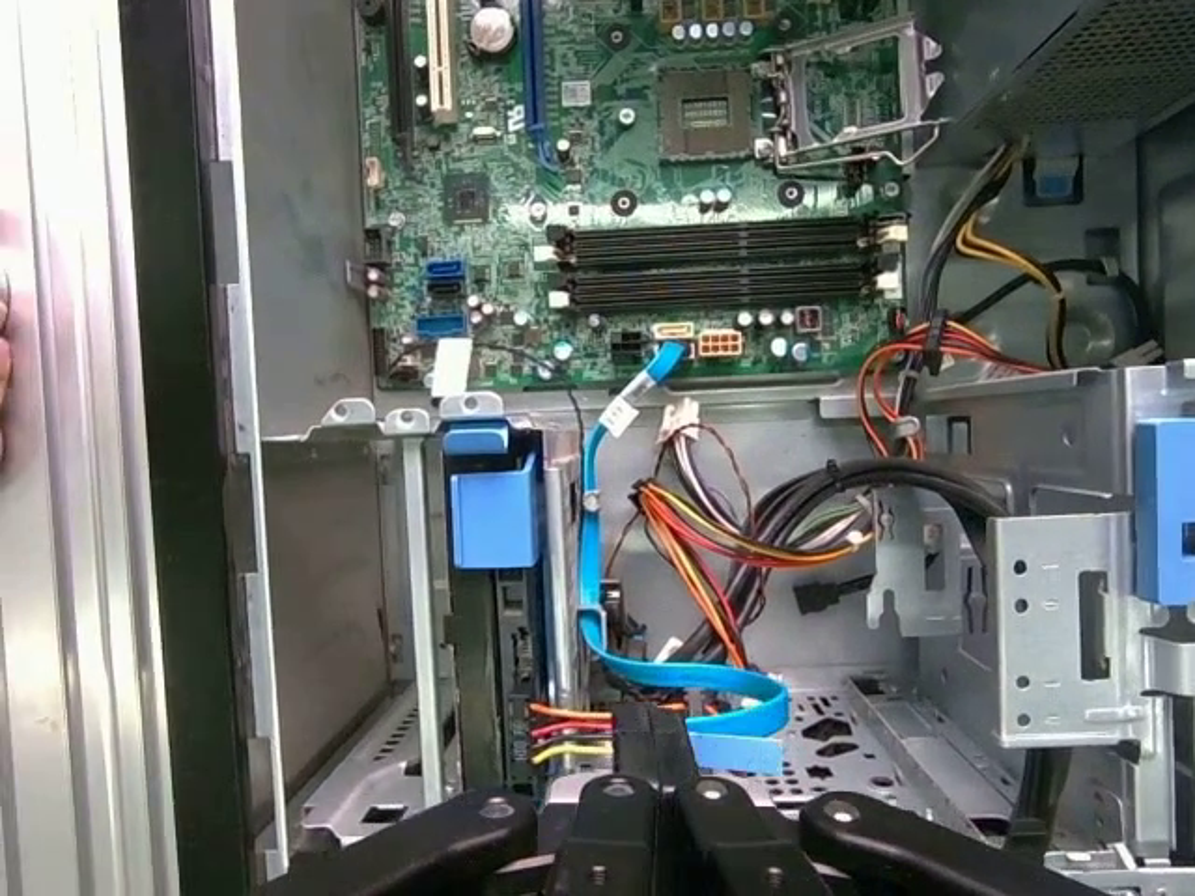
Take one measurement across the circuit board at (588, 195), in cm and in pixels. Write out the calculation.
Real size ~ 24.6 cm
Endpoints: (365, 195), (902, 195)
Size in the image = 902 - 365 = 537 px
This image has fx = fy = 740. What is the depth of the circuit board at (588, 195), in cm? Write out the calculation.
Depth = focal length * real size / size in the image = 740 * 24.6 / 537 = 33.9 cm
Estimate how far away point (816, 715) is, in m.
0.32
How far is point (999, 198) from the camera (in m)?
0.34
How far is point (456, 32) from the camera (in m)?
0.34
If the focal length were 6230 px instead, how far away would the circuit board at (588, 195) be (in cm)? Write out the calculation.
Depth = focal length * real size / size in the image = 6230 * 24.6 / 537 = 285.4 cm
